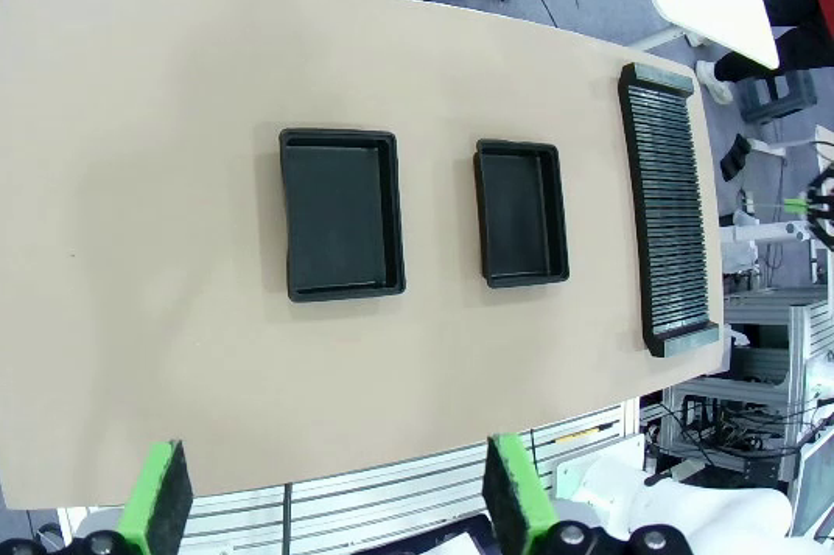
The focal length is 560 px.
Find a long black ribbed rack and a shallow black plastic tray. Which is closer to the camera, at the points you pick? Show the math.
Long black ribbed rack: pixel (652, 92), depth ≈ 81.8 cm
Shallow black plastic tray: pixel (341, 173), depth ≈ 64.5 cm
Depths: 64.5 < 81.8
Closer to the camera: shallow black plastic tray
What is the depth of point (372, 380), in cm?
65.9
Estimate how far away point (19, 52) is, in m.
0.518
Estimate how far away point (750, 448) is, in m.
1.865
